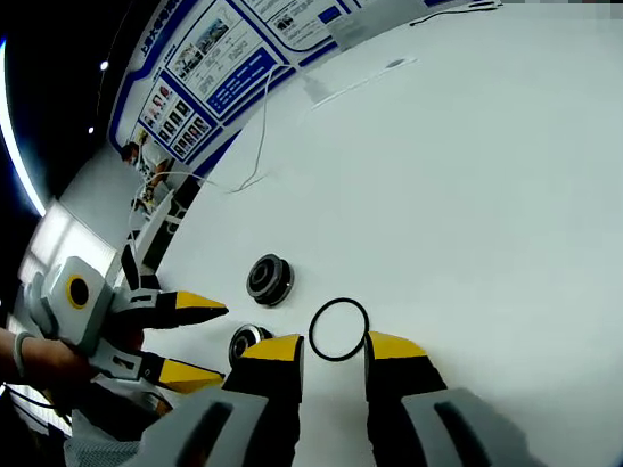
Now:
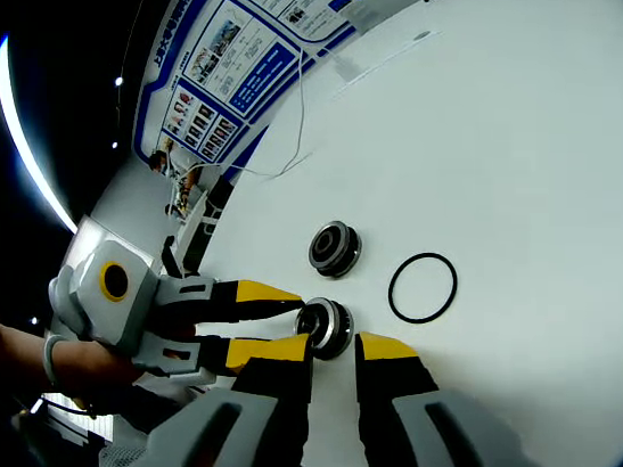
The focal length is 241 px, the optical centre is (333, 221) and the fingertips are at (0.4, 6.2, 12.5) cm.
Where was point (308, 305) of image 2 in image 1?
[240, 331]
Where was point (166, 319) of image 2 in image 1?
[120, 328]
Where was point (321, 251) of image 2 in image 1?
[257, 281]
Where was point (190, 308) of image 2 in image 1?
[139, 313]
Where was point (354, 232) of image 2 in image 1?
[288, 267]
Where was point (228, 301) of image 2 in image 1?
[169, 308]
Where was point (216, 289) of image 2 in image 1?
[160, 299]
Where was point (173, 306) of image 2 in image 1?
[125, 313]
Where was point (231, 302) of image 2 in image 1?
[172, 309]
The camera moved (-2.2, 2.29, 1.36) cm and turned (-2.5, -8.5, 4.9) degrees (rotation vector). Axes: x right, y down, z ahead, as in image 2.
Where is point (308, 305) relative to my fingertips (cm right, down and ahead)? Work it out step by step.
Same point in image 1: (240, 331)
Lens distortion: too large to triangulate
Estimated depth ≈ 16.4 cm
Right of the camera ≈ -1.8 cm
Down from the camera ≈ 6.0 cm
Offset = (right, down, depth) - fingertips = (-1.8, 6.0, 16.4) - (0.4, 6.2, 12.5) = (-2.2, -0.2, 3.9) cm
Would the fingertips close on that exact spot? no
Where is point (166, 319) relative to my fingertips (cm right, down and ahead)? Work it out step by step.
Same point in image 1: (120, 328)
Lens distortion: too large to triangulate
Estimated depth ≈ 14.7 cm
Right of the camera ≈ -13.3 cm
Down from the camera ≈ 7.9 cm
Offset = (right, down, depth) - fingertips = (-13.3, 7.9, 14.7) - (0.4, 6.2, 12.5) = (-13.7, 1.7, 2.2) cm
Would the fingertips close on that exact spot? no
